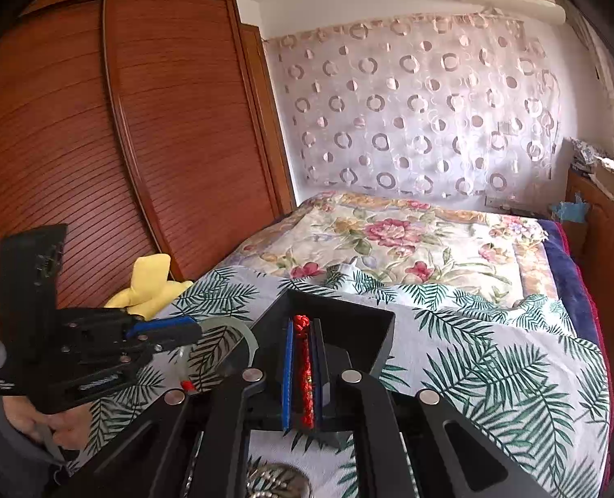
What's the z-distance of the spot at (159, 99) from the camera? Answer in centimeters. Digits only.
71.2
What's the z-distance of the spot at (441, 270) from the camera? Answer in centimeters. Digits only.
76.5
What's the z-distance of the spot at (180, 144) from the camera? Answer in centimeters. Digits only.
85.1
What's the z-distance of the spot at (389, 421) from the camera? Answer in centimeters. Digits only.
5.2
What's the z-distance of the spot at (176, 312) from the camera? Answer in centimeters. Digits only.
37.5
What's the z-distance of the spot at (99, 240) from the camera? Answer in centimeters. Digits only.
64.0
